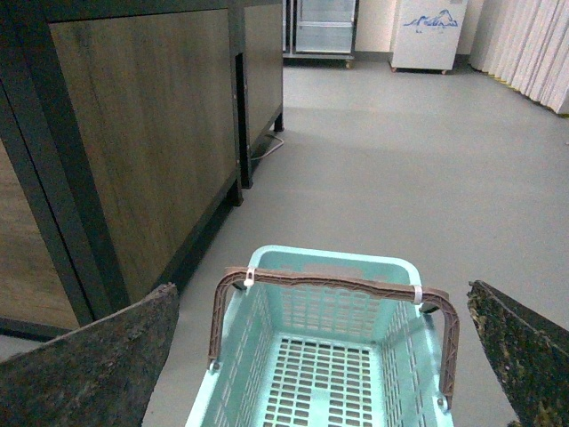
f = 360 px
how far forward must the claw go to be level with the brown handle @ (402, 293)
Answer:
That'd be 21.3 cm.
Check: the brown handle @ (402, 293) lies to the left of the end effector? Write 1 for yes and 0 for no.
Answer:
0
